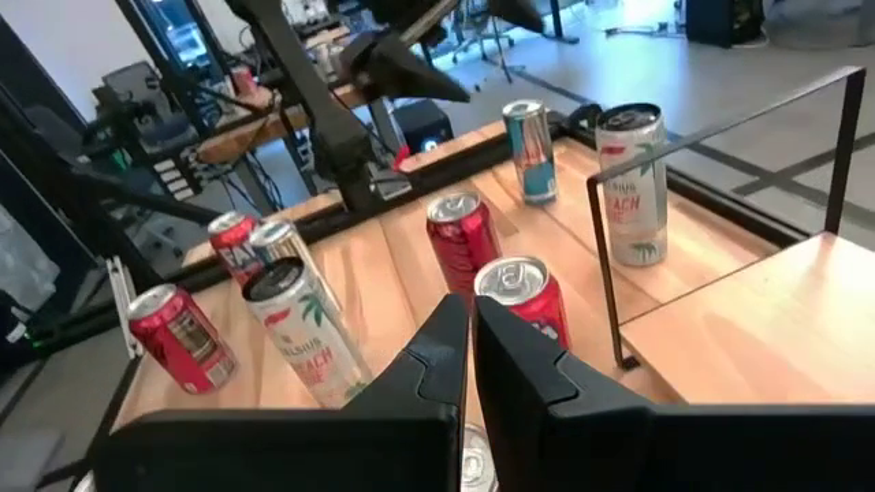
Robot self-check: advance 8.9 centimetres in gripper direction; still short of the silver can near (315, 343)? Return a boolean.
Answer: true
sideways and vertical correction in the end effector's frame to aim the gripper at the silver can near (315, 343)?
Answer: Shift 0.11 metres left and 0.15 metres down.
